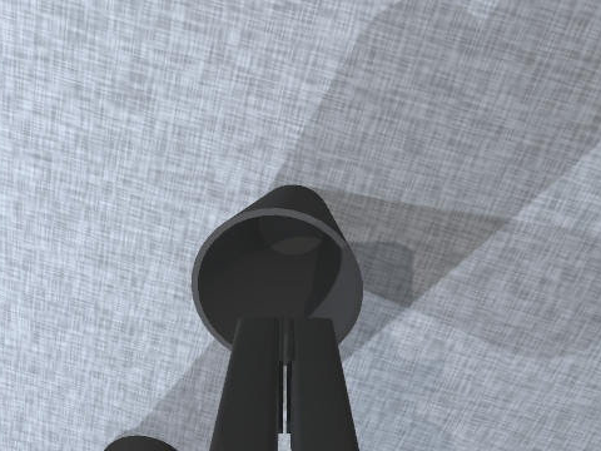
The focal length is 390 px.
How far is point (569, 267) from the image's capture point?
279 millimetres

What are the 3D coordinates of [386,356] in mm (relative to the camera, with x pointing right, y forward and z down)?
(66, 307, 101)

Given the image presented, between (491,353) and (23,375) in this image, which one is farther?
(23,375)

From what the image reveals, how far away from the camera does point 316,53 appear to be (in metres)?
0.25

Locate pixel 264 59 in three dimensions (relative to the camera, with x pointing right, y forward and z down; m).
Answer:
(-0.023, 0.248, -0.106)

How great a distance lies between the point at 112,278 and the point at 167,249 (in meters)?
0.05

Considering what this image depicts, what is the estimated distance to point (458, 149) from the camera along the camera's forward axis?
0.26m

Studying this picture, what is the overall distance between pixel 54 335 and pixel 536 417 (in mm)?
394

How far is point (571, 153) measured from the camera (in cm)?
25.7

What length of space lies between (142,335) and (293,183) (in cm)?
17.6

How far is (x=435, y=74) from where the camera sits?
9.71 inches

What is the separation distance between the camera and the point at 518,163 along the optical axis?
0.26 meters

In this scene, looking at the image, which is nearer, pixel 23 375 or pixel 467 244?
pixel 467 244

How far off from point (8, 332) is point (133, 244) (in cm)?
14.4

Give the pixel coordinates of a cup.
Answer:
[277,267]

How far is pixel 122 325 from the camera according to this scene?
1.021 ft

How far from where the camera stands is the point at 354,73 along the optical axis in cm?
24.8
